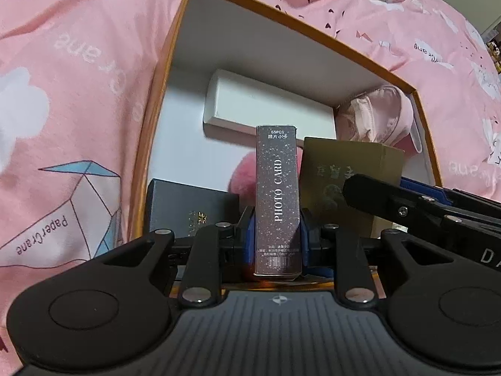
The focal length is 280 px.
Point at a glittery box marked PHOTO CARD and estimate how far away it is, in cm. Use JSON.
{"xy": [277, 197], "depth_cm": 14.0}
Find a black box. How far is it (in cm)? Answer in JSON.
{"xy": [188, 204], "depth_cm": 19.9}
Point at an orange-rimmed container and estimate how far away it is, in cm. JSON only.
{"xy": [296, 22], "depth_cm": 22.9}
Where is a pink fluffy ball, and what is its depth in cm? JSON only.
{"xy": [244, 171], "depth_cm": 24.2}
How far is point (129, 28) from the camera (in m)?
0.220
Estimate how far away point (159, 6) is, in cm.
25.6
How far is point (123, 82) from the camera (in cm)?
20.1
